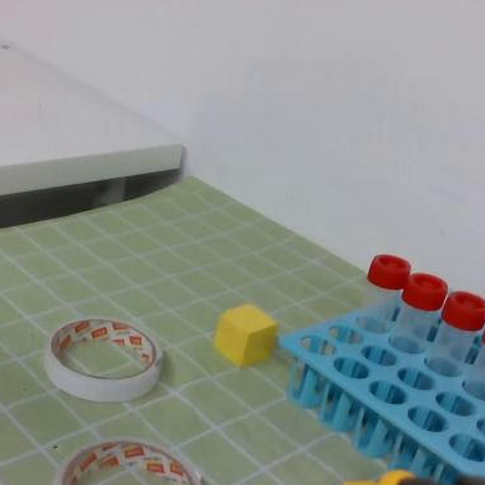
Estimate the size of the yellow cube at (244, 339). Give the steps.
Real size ≈ 5.3 cm
Edges: (237, 364), (254, 306)
Apparent size = √((254 − 237)² + (364 − 306)²) = 60 px
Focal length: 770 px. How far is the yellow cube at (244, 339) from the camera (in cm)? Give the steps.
Depth = focal length × real size ÷ apparent size = 770 × 5.3 ÷ 60 = 68.0 cm
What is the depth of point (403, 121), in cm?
72.4
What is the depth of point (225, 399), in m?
0.609
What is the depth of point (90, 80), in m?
1.107
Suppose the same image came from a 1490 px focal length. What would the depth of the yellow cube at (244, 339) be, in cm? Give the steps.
Depth = focal length × real size ÷ apparent size = 1490 × 5.3 ÷ 60 = 131.6 cm
